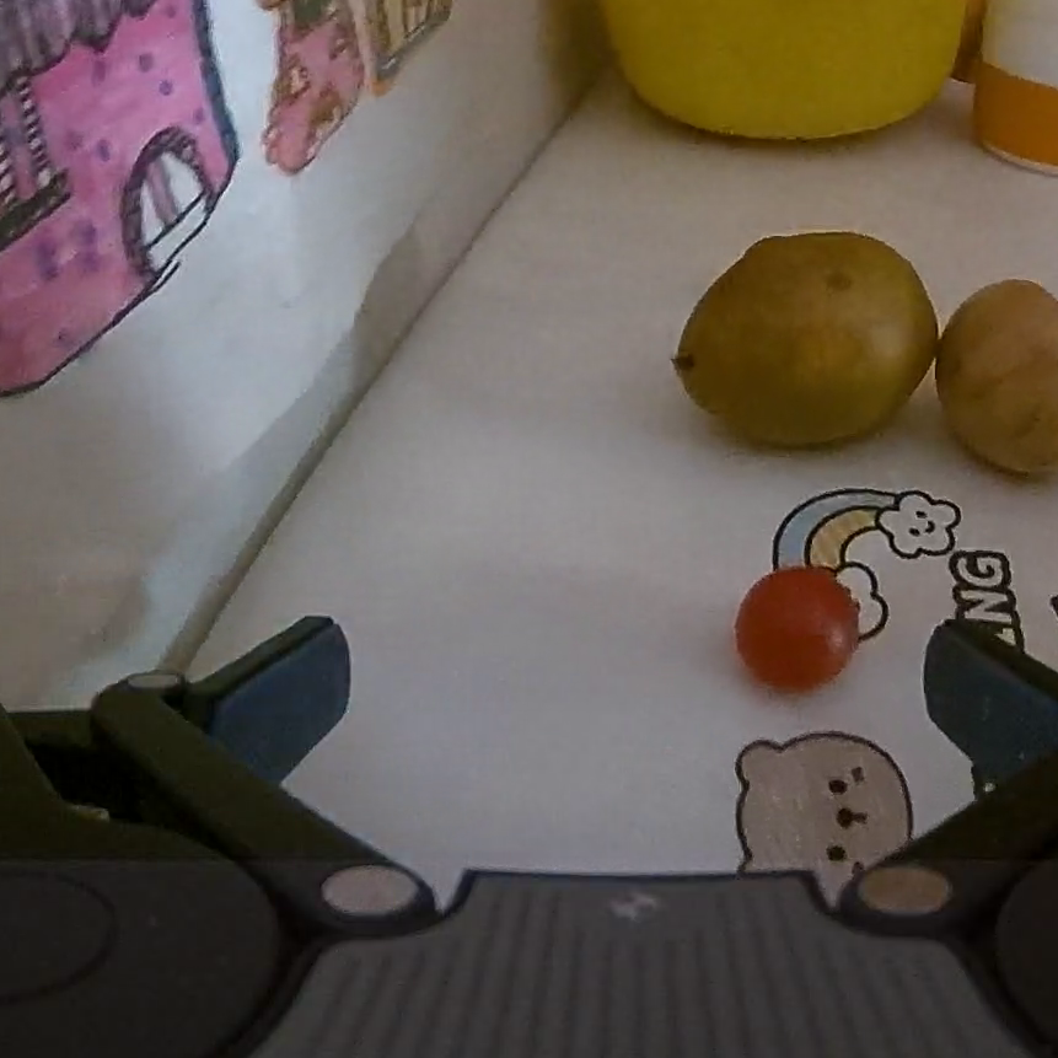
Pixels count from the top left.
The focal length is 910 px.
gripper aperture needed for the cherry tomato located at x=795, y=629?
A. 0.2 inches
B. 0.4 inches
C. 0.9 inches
C.
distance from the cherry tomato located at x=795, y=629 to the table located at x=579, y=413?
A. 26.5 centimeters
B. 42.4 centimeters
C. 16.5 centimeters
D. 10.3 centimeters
D.
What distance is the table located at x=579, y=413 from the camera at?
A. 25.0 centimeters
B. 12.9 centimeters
A.
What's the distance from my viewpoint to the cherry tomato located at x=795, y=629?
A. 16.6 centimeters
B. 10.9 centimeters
A.
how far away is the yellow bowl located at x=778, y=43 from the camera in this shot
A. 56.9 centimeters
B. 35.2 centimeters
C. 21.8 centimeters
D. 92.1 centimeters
B.
